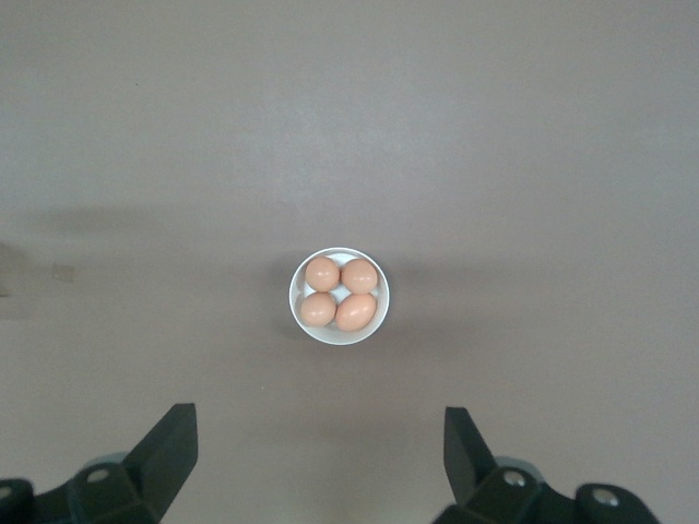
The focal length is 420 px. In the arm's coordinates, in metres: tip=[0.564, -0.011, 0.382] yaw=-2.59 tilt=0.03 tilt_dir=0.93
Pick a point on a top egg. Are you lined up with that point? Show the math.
Top egg: at (360, 278)
Going straight down, the gripper lands at: (347, 278)
Offset right in the picture ≈ 0.017 m
Offset up in the picture ≈ 0.000 m
Picture right, in the arm's axes = (cos(yaw), sin(yaw)) = (cos(-2.59), sin(-2.59)) = (-0.852, -0.524)
Picture up, in the arm's axes = (-sin(yaw), cos(yaw)) = (0.524, -0.852)
Move = offset right * picture right + offset up * picture up = 0.017 * (-0.852, -0.524) + 0.000 * (0.524, -0.852) = (-0.014, -0.009) m
New position = tip + move = (0.564, -0.011) + (-0.014, -0.009) = (0.550, -0.020) m
Length of the move = sqrt((-0.014)^2 + (-0.009)^2) = 0.017 m
Lined up (within 0.02 m)? 0.017 < 0.02, so yes
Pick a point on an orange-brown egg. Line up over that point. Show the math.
Orange-brown egg: at (319, 306)
Going straight down, the gripper lands at: (347, 278)
Offset right in the picture ≈ -0.032 m
Offset up in the picture ≈ -0.032 m
Picture right, in the arm's axes = (cos(yaw), sin(yaw)) = (cos(-2.59), sin(-2.59)) = (-0.852, -0.524)
Picture up, in the arm's axes = (-sin(yaw), cos(yaw)) = (0.524, -0.852)
Move = offset right * picture right + offset up * picture up = -0.032 * (-0.852, -0.524) + (-0.032) * (0.524, -0.852) = (0.010, 0.044) m
New position = tip + move = (0.564, -0.011) + (0.010, 0.044) = (0.574, 0.033) m
Length of the move = sqrt(0.010^2 + 0.044^2) = 0.045 m
Lined up before the move (within 0.02 m)? 0.045 >= 0.02, so no
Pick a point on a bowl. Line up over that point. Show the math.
Bowl: at (329, 333)
Going straight down, the gripper lands at: (347, 278)
Offset right in the picture ≈ -0.023 m
Offset up in the picture ≈ -0.069 m
Picture right, in the arm's axes = (cos(yaw), sin(yaw)) = (cos(-2.59), sin(-2.59)) = (-0.852, -0.524)
Picture up, in the arm's axes = (-sin(yaw), cos(yaw)) = (0.524, -0.852)
Move = offset right * picture right + offset up * picture up = -0.023 * (-0.852, -0.524) + (-0.069) * (0.524, -0.852) = (-0.017, 0.071) m
New position = tip + move = (0.564, -0.011) + (-0.017, 0.071) = (0.547, 0.060) m
Length of the move = sqrt((-0.017)^2 + 0.071^2) = 0.073 m
Lined up before the move (within 0.02 m)? 0.073 >= 0.02, so no
